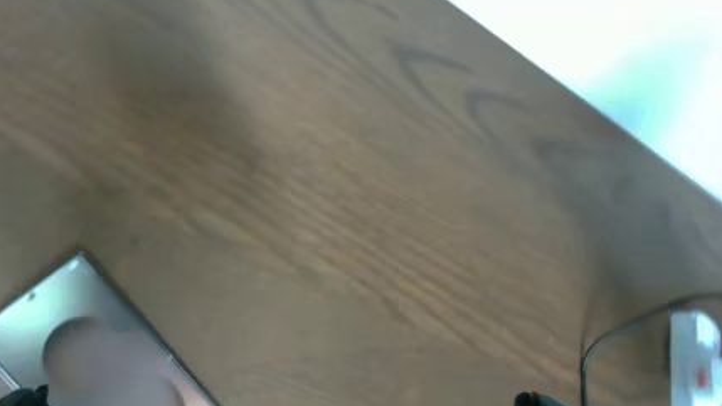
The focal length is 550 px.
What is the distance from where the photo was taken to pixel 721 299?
78.3 centimetres

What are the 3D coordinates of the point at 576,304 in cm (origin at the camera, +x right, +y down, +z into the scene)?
(22.5, 10.8, 60.4)

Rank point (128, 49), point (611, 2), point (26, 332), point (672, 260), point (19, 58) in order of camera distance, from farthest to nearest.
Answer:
point (672, 260), point (611, 2), point (128, 49), point (19, 58), point (26, 332)

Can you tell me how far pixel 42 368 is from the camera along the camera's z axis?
0.983 feet

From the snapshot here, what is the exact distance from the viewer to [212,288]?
14.83 inches

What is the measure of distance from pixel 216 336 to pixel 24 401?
11.87 inches

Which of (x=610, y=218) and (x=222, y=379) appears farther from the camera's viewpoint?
(x=610, y=218)

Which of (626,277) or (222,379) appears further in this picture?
(626,277)

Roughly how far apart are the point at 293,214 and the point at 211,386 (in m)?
0.145

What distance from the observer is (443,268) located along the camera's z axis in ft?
1.666

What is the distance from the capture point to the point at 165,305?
354 millimetres

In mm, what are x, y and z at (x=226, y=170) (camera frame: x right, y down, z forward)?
(-103, -24, 406)

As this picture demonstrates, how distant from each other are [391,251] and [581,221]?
0.278 meters

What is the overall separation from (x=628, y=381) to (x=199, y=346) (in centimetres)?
48.7

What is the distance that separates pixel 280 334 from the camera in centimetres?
39.8

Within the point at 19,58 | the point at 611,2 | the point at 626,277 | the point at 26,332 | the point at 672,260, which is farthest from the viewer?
the point at 672,260

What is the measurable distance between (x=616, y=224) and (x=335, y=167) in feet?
1.292

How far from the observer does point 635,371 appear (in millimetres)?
634

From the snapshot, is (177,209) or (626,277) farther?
(626,277)

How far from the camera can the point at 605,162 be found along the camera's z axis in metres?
0.705

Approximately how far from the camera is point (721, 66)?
0.635 meters

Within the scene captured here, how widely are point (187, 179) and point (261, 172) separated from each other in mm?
61

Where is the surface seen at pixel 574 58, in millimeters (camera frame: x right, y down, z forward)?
(239, -163, 659)
